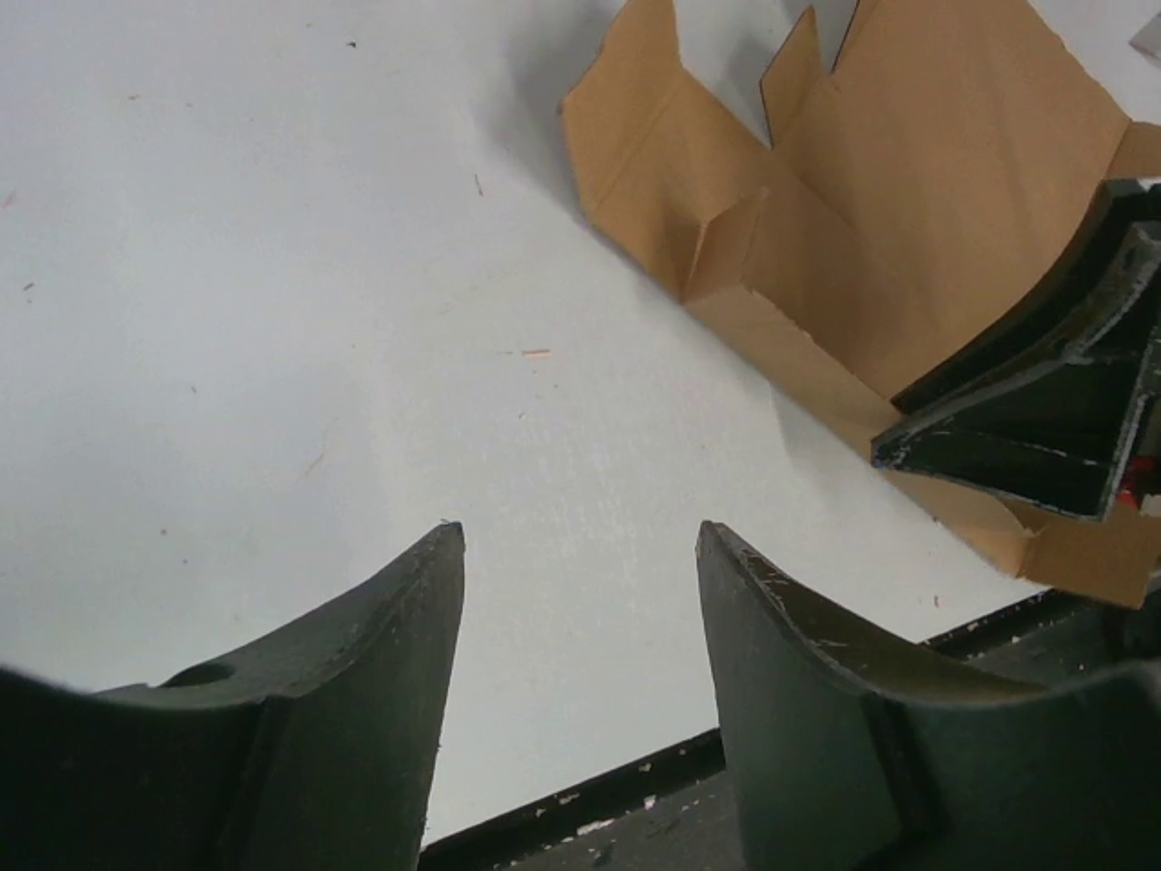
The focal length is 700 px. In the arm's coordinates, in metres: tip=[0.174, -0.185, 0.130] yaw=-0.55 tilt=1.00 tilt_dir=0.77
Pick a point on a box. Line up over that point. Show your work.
Box: pixel (907, 202)
Where the gripper would land: (463, 519)
Error right in the image ≈ 0.217 m
Error up in the image ≈ 0.153 m
Image right, in the arm's axes = (cos(yaw), sin(yaw)) = (cos(-0.55), sin(-0.55)) = (0.853, -0.523)
Image up, in the arm's axes = (-sin(yaw), cos(yaw)) = (0.523, 0.853)
Move = error right × image right + error up × image up = 0.217 × (0.853, -0.523) + 0.153 × (0.523, 0.853) = (0.265, 0.017) m
Goal = tip + move = (0.174, -0.185) + (0.265, 0.017) = (0.439, -0.168) m
Distance to move = √(0.265² + 0.017²) = 0.266 m
Lined up to begin with (within 0.02 m)? 0.266 ≥ 0.02, so no
